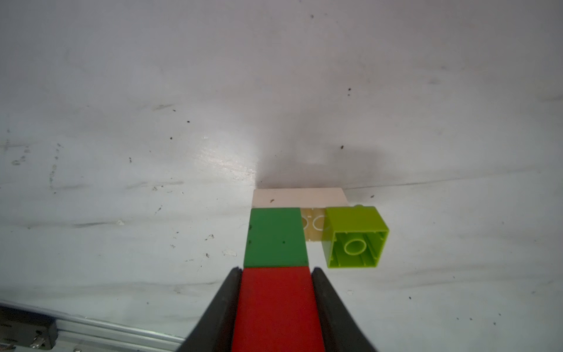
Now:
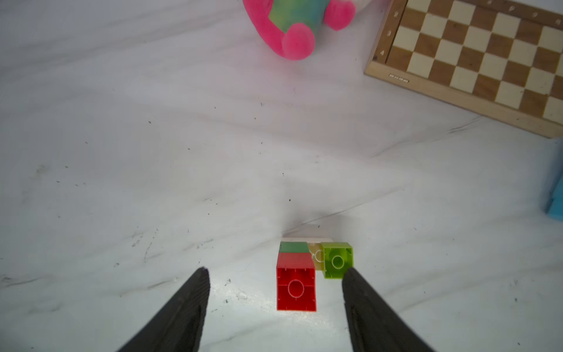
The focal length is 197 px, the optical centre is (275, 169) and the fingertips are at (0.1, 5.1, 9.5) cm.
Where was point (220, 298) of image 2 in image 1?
[198, 250]
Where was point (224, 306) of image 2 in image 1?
[203, 258]
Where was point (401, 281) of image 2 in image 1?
[437, 265]
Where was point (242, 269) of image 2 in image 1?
[233, 227]
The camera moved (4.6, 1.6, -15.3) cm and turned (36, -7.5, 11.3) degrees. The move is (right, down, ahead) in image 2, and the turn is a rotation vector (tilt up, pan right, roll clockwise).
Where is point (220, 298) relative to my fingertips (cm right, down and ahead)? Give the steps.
Same point in image 1: (198, 250)
Lens distortion: small
Corrected for the turn = (198, 250) rotated by (-36, 7.5, -11.3) degrees = (227, 502)
Parallax in y = 502 - 298 = 204 px
Pixels from centre = 502 - 169 = 333 px
Depth = (focal length * move down - pixels from centre * move ahead) / parallax = (197 * 1.6 - 333 * (-15.3)) / 204 = (315.2 - (-5094.9)) / 204 = 5410.1 / 204 = 26.5 cm
Right of the camera ~ -7.4 cm
Down from the camera ~ 16.3 cm
Offset = (right, down, depth) - fingertips = (-7.4, 16.3, 26.5) - (0.1, 5.1, 9.5) = (-7.5, 11.2, 17.0) cm
Between the fingers? no
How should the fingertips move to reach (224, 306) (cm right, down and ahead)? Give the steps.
Same point in image 1: (203, 258)
Lens distortion: small
Corrected for the turn = (203, 258) rotated by (-36, 7.5, -11.3) degrees = (236, 527)
Parallax in y = 527 - 306 = 221 px
Pixels from centre = 527 - 169 = 358 px
Depth = (focal length * move down - pixels from centre * move ahead) / parallax = (197 * 1.6 - 358 * (-15.3)) / 221 = (315.2 - (-5477.4)) / 221 = 5792.6 / 221 = 26.2 cm
Right of the camera ~ -6.8 cm
Down from the camera ~ 17.0 cm
Offset = (right, down, depth) - fingertips = (-6.8, 17.0, 26.2) - (0.1, 5.1, 9.5) = (-6.9, 11.9, 16.7) cm
Between the fingers? no
